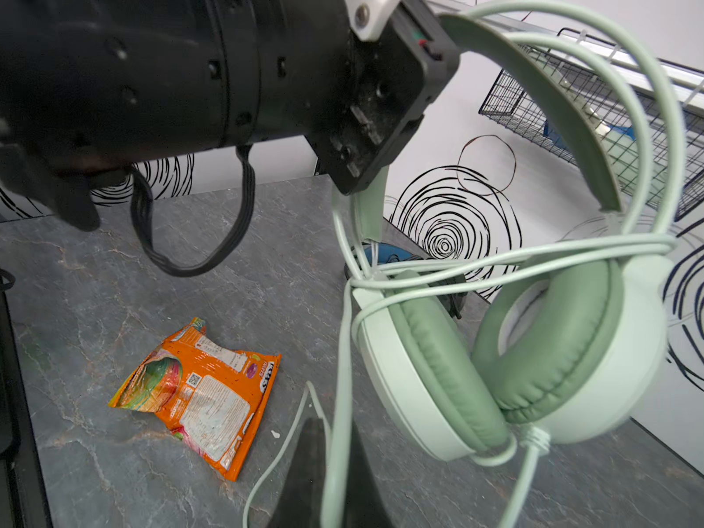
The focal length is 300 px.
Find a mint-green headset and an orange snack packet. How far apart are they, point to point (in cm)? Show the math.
Mint-green headset: at (555, 371), depth ≈ 12.0 cm
Orange snack packet: at (203, 386), depth ≈ 31.1 cm
Difference in the image plane ≈ 23.8 cm
Depth difference = 31.1 − 12.0 = 19.1 cm
Total distance = √(difference in the image plane² + depth difference²) = √(23.8² + 19.1²) = 30.5 cm
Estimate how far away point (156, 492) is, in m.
0.278
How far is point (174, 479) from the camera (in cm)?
28.9
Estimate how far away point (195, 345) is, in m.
0.335
